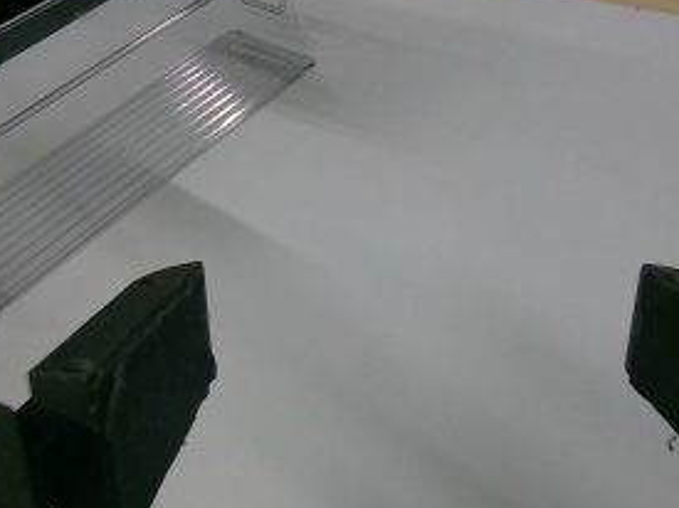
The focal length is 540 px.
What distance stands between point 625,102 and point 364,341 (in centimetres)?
18.4

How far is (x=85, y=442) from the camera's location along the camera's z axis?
6.4 cm

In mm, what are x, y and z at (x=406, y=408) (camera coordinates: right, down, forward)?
(24, 56, 194)

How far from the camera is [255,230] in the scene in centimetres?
26.8

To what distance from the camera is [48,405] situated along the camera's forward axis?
6.4 centimetres

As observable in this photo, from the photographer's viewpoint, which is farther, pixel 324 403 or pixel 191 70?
pixel 191 70

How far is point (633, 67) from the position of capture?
28.0 cm

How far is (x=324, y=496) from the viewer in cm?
18.2

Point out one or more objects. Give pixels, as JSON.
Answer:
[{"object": "clear tray", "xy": [82, 186]}]

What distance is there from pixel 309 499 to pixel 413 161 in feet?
0.546

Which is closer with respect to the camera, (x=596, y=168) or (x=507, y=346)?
(x=507, y=346)

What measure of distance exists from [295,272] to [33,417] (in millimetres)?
182

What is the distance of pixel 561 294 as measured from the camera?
0.207 metres

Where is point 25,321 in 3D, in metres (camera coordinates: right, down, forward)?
(-0.149, 0.032, 0.264)

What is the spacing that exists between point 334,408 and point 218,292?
82 millimetres

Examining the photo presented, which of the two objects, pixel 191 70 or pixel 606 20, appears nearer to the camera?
pixel 606 20

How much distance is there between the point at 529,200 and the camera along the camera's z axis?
24.0 cm

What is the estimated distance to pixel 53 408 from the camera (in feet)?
0.210
